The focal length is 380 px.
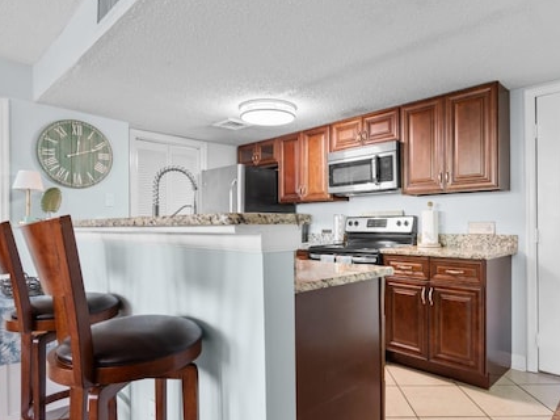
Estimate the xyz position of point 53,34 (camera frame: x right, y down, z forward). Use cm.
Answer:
(-155, -120, 277)

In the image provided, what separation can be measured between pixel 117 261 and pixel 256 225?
1.11m

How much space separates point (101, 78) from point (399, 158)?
2.35 m

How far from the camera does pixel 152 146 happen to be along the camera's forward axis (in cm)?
447

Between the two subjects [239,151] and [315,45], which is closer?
[315,45]

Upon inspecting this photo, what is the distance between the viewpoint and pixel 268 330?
42.7 inches

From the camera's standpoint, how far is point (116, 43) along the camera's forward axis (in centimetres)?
224

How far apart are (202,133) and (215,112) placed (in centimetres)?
89

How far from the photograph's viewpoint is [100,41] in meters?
2.21

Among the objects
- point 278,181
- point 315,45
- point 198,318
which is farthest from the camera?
point 278,181

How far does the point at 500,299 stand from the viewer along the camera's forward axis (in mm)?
2649

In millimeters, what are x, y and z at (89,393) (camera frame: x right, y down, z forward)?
(-488, 474, 1006)

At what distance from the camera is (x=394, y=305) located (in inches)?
113

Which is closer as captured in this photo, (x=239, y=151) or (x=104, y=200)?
(x=104, y=200)

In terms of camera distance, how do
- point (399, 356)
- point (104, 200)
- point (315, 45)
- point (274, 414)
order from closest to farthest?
point (274, 414), point (315, 45), point (399, 356), point (104, 200)

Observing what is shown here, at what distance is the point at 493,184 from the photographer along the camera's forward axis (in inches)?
106

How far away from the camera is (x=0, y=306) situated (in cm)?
210

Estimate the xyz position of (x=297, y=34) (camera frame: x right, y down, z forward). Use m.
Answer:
(0.10, -0.95, 2.11)

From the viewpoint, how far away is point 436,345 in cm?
264

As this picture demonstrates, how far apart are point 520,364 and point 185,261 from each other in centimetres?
273

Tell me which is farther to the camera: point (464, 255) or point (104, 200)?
point (104, 200)

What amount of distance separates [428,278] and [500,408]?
90 cm

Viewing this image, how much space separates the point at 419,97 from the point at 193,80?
1769 millimetres
